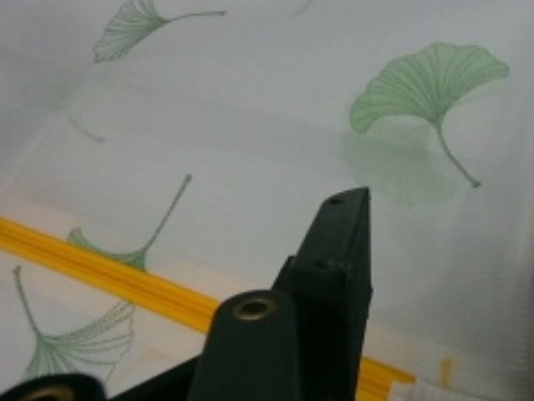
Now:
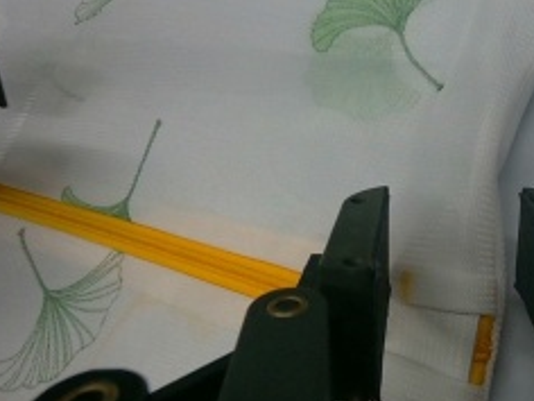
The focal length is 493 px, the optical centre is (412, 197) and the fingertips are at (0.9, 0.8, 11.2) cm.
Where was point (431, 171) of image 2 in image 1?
[469, 261]
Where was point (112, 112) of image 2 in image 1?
[138, 160]
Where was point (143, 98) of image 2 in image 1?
[171, 150]
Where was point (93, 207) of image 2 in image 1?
[105, 253]
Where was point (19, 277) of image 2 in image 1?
[8, 318]
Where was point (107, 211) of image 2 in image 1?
[120, 259]
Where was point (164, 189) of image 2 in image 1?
[187, 244]
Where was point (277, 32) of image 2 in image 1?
[315, 106]
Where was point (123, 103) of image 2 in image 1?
[148, 151]
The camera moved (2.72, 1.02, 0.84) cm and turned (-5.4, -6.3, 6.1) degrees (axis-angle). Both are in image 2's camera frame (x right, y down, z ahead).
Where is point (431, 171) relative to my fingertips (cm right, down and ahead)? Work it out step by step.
Match in image 1: (469, 261)
Lens distortion: small
Corrected for the turn = (469, 261) rotated by (5.4, 6.3, -6.1) degrees = (528, 206)
Disparity in x = 528 − 431 = 97 px
Pixels from centre = 528 − 412 = 116 px
Depth = (focal length × move right − pixels from centre × move ahead) ÷ disparity = (493 × 2.72 − 116 × 0.84) ÷ 97 = (1340.96 − 97.44) ÷ 97 = 1243.52 ÷ 97 = 12.8 cm
Right of the camera = (x − centre x) × depth ÷ focal length = (431 − 412) × 12.8 ÷ 493 = 0.5 cm
Down from the camera = (y − centre y) × depth ÷ focal length = (171 − 197) × 12.8 ÷ 493 = -0.7 cm
Offset = (right, down, depth) − fingertips = (0.5, -0.7, 12.8) − (0.9, 0.8, 11.2) = (-0.4, -1.5, 1.6) cm
Would closing now pinch that exact spot? no
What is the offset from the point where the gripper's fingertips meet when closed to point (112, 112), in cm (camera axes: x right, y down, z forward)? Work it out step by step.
Match in image 1: (138, 160)
Lens distortion: small
Corrected for the turn = (138, 160) rotated by (5.4, 6.3, -6.1) degrees = (198, 141)
Disparity in x = 198 − 112 = 86 px
Pixels from centre = 198 − 412 = -214 px
Depth = (focal length × move right − pixels from centre × move ahead) ÷ disparity = (493 × 2.72 − (-214) × 0.84) ÷ 86 = (1340.96 − (-179.76)) ÷ 86 = 1520.72 ÷ 86 = 17.7 cm
Right of the camera = (x − centre x) × depth ÷ focal length = (112 − 412) × 17.7 ÷ 493 = -10.8 cm
Down from the camera = (y − centre y) × depth ÷ focal length = (112 − 197) × 17.7 ÷ 493 = -3.1 cm
Offset = (right, down, depth) − fingertips = (-10.8, -3.1, 17.7) − (0.9, 0.8, 11.2) = (-11.7, -3.9, 6.5) cm
Would closing now pinch that exact spot? no
